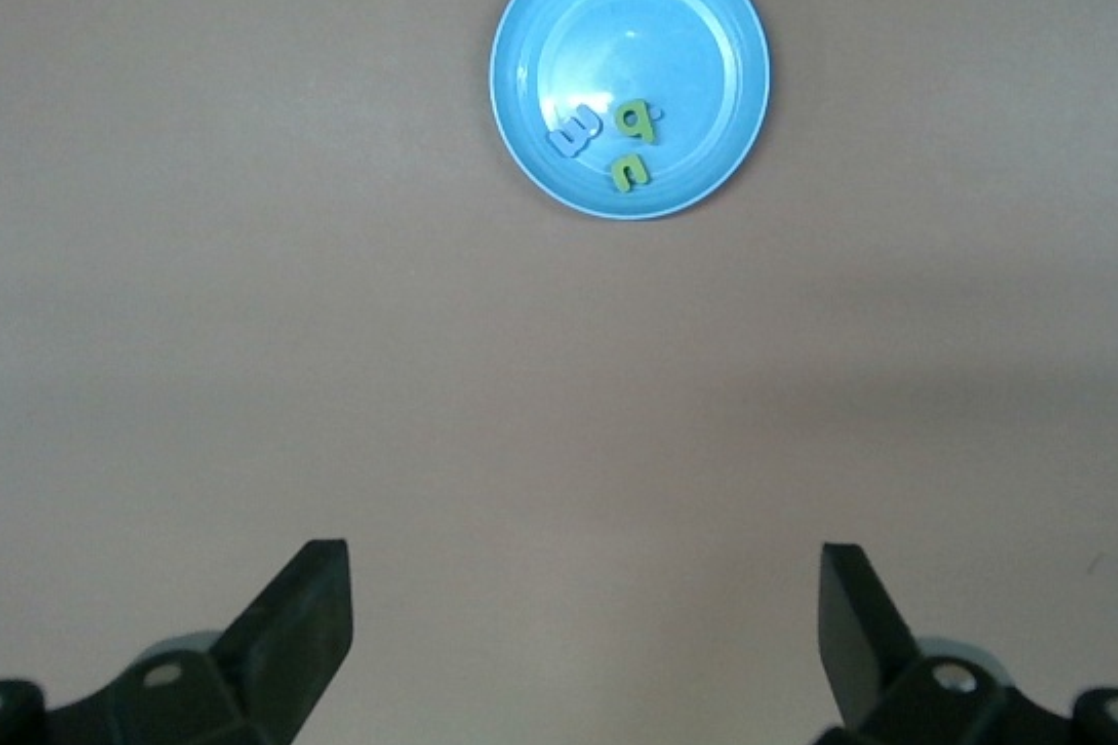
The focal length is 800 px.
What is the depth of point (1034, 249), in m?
0.59
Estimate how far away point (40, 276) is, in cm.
63.3
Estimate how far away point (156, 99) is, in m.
0.61
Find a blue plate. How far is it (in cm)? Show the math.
Location: (630, 54)
Edge pixels: (491, 75), (768, 75)
Size in the image = 768 - 491 = 277 px
Actual size ≈ 19.8 cm
Distance from the camera = focal length × actual size / size in the image = 800 × 19.8 / 277 = 57.2 cm
